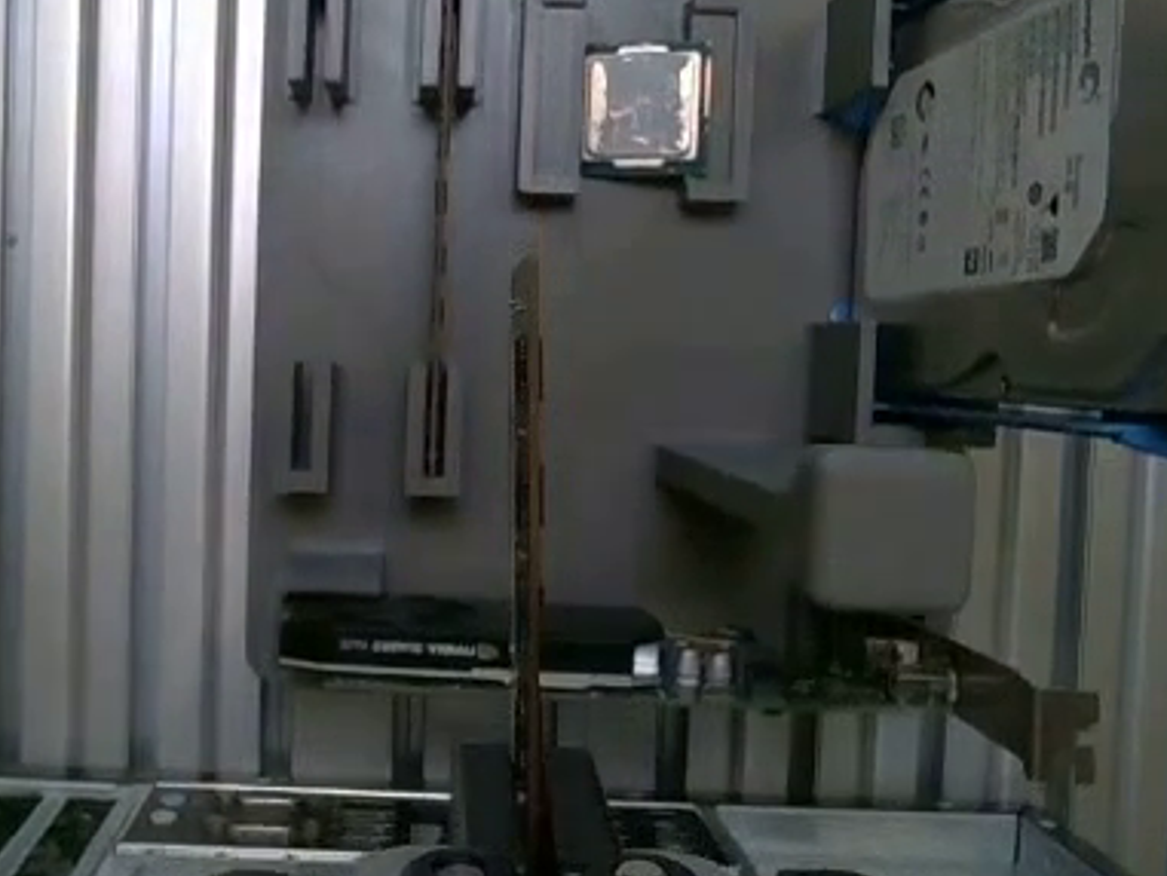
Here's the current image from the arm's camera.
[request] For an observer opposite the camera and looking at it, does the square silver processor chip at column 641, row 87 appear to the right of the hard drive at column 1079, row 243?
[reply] Yes
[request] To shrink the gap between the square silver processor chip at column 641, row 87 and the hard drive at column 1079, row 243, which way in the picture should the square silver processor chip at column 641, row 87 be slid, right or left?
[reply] Right
